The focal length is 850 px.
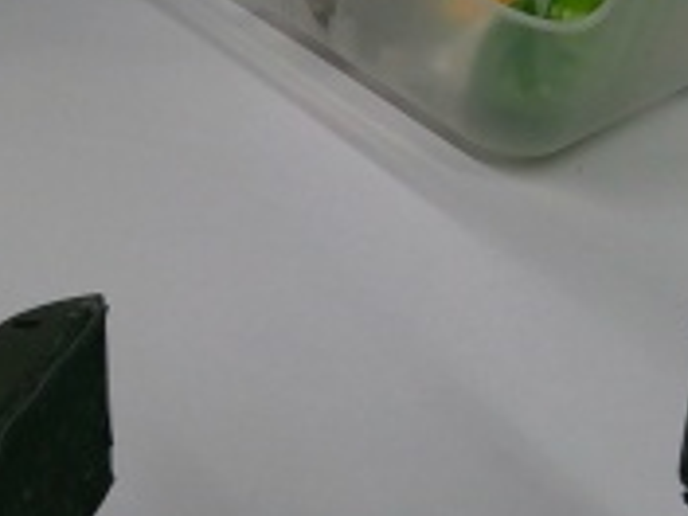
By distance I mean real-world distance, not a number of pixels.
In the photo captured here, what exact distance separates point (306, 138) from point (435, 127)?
1.71 inches

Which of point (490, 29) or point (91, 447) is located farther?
point (490, 29)

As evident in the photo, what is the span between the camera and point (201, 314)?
0.667 feet

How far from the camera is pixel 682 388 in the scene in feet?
0.66

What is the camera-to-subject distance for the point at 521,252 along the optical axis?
0.23 m

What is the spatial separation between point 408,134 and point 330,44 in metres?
0.05

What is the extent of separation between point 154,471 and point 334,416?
0.131 feet

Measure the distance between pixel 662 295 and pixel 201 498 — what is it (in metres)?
0.13

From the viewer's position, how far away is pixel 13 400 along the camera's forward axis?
0.238ft

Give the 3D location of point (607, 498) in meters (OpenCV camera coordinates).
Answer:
(0.055, 0.050, 0.177)

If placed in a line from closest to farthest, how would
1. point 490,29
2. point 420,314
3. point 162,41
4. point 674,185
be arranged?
point 420,314, point 490,29, point 674,185, point 162,41

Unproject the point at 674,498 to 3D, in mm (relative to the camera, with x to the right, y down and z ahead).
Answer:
(69, 50, 178)

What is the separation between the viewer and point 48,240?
0.22m

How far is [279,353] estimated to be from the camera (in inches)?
7.72

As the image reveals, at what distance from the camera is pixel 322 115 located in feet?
0.90

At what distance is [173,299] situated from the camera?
206 millimetres

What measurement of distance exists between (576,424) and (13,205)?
0.15 meters

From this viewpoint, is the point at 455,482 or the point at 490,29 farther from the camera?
the point at 490,29

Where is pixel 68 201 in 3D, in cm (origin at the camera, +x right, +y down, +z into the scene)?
(-7.5, -1.5, 23.0)

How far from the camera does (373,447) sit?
179 mm

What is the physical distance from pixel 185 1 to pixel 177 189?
0.391ft

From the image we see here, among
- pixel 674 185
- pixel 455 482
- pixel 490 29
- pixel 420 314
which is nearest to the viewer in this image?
pixel 455 482

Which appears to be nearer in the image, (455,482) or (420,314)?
(455,482)
